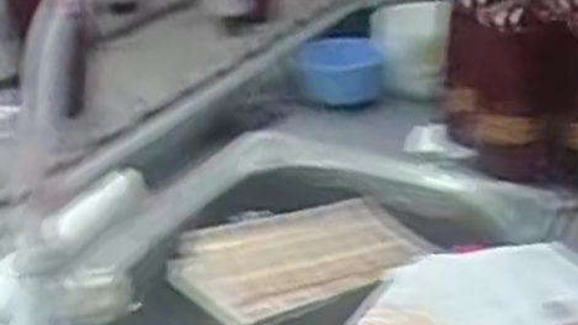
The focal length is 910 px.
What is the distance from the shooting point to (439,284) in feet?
2.37

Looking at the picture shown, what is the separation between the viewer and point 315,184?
968 mm

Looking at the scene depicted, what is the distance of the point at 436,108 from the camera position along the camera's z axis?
1.07 metres

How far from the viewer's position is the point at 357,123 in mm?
1091

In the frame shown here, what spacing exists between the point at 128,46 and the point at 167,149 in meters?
0.21

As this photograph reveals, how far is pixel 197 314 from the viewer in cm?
74.2

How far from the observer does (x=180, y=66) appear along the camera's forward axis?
1.09m

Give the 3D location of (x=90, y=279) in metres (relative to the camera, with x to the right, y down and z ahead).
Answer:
(-0.140, 0.083, 0.639)

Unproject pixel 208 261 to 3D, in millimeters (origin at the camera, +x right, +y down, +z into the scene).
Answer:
(-73, 90, 825)

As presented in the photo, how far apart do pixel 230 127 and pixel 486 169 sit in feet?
0.93

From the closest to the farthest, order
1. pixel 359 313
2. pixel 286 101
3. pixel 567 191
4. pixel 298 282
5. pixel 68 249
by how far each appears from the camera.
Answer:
pixel 68 249
pixel 359 313
pixel 298 282
pixel 567 191
pixel 286 101

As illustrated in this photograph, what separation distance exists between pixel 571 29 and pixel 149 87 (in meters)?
0.50

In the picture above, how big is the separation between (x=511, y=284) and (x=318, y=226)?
0.23 m

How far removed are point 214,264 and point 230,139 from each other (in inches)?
9.16

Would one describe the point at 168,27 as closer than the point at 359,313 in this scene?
No

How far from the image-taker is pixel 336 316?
2.518 feet

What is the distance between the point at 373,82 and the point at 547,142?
0.900ft

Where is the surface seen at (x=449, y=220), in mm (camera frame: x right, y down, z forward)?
(159, 57, 910)

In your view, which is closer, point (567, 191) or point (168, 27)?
point (567, 191)

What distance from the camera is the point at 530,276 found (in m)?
0.73

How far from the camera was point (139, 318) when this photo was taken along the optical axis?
2.263 ft

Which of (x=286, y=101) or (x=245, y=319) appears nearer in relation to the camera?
(x=245, y=319)

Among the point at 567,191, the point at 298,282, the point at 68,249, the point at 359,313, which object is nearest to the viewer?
the point at 68,249
